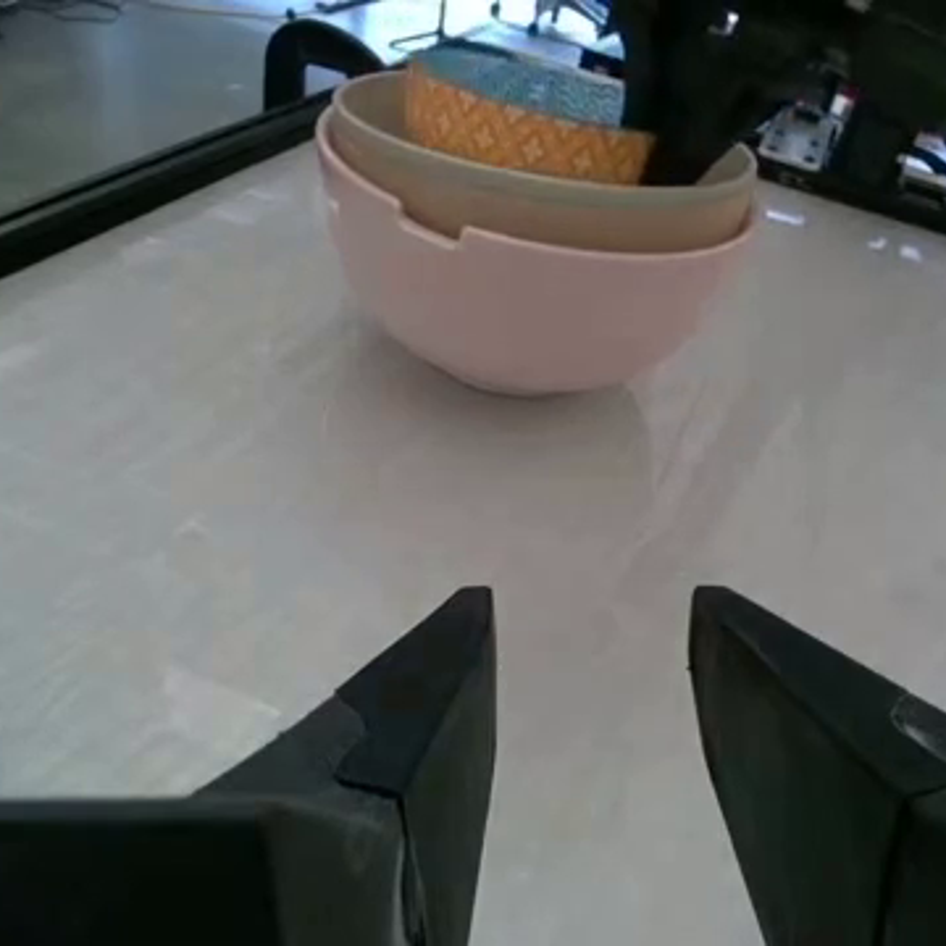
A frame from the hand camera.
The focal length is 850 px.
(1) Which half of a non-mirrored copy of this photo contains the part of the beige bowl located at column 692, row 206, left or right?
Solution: Right.
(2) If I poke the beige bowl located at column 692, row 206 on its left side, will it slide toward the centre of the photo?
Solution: No.
